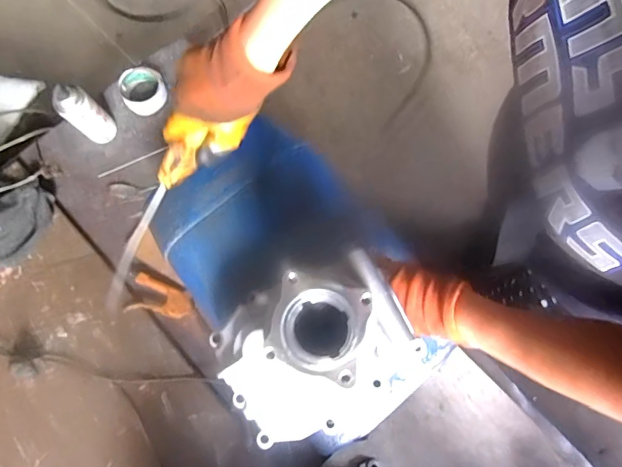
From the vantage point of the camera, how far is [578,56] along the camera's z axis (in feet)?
0.736

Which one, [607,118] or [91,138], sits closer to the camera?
[607,118]

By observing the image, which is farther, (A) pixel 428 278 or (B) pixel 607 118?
(A) pixel 428 278

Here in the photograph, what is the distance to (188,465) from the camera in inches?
30.04

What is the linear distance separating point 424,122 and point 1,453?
4.542ft

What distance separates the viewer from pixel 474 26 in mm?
1455

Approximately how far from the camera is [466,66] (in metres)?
1.476

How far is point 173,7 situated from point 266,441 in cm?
152.5

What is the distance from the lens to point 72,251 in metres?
0.872

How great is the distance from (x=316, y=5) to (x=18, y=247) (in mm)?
753

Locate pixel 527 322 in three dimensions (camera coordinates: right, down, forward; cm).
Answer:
(19.7, 8.0, 40.4)

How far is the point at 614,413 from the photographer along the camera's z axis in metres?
0.326

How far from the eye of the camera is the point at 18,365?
76.1 cm

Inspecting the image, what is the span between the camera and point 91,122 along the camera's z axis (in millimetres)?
869

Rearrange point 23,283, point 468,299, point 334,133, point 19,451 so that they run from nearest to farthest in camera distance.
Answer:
point 468,299 → point 19,451 → point 23,283 → point 334,133

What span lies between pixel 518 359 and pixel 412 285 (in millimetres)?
129

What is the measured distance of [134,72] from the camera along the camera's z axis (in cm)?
93.5

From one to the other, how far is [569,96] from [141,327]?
0.785m

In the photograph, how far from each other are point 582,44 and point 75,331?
0.865 metres

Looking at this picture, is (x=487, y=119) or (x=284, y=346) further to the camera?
(x=487, y=119)

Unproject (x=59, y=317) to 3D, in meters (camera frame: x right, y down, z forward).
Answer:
(-0.464, 0.155, 0.829)

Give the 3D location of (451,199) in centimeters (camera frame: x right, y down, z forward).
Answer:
(46.4, -11.3, 147.2)

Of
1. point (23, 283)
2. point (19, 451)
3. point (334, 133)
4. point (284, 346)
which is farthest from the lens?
point (334, 133)
